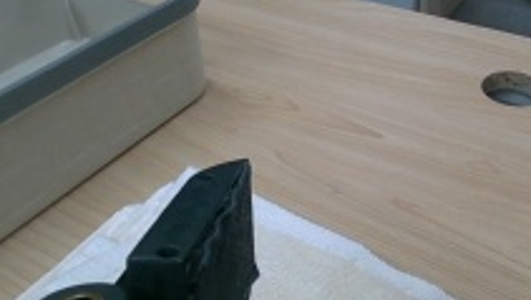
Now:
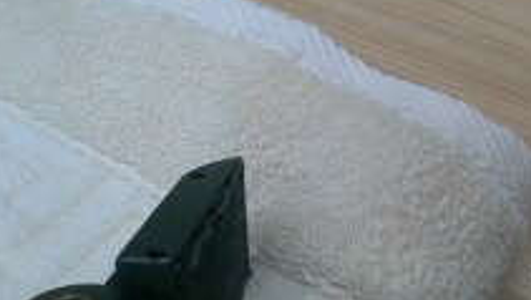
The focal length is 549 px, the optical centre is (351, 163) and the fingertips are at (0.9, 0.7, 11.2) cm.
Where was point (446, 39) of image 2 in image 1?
[427, 243]
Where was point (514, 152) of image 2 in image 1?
out of view
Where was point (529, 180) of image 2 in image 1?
out of view
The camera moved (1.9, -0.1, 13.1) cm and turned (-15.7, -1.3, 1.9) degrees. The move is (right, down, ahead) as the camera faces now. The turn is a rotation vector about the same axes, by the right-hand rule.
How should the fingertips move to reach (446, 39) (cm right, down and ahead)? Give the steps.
Same point in image 1: (427, 243)
Lens distortion: small
Without the rotation = (427, 243) rotated by (15.7, 1.3, -1.9) degrees = (440, 89)
Disparity in y = 89 - 39 = 50 px
Pixels from centre = 89 - 163 = -74 px
Depth = (focal length * move down - pixels from centre * move ahead) / disparity = (549 * (-0.1) - (-74) * 13.1) / 50 = (-54.9 - (-969.4)) / 50 = 914.5 / 50 = 18.3 cm
Right of the camera = (x - centre x) * depth / focal length = (446 - 351) * 18.3 / 549 = 3.2 cm
Down from the camera = (y - centre y) * depth / focal length = (39 - 163) * 18.3 / 549 = -4.1 cm
From the fingertips = (right, down, depth) - fingertips = (3.2, -4.1, 18.3) - (0.9, 0.7, 11.2) = (2.3, -4.8, 7.1) cm
Would the fingertips close on that exact spot? no
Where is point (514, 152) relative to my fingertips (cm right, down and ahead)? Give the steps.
Same point in image 1: out of view, so can't triangulate
Depth ≈ 11.6 cm
Right of the camera = (x - centre x) * depth / focal length = (514 - 351) * 11.6 / 549 = 3.4 cm
Down from the camera = (y - centre y) * depth / focal length = (152 - 163) * 11.6 / 549 = -0.2 cm
From the fingertips = (right, down, depth) - fingertips = (3.4, -0.2, 11.6) - (0.9, 0.7, 11.2) = (2.5, -0.9, 0.4) cm
Would the fingertips close on that exact spot? maybe
